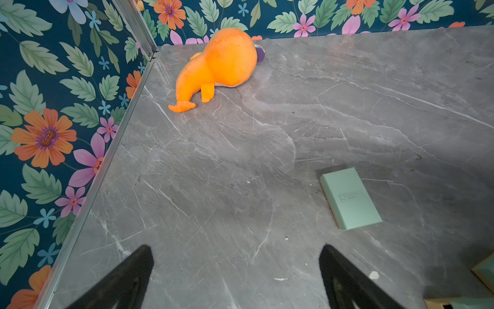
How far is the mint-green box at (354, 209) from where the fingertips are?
Measured from the fingertips, the mint-green box at (354, 209) is 23.5 cm away.
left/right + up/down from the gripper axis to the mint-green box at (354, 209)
Aligning the claw with the mint-green box at (354, 209) in the end effector's frame takes 17.0 cm right and 9.5 cm down.
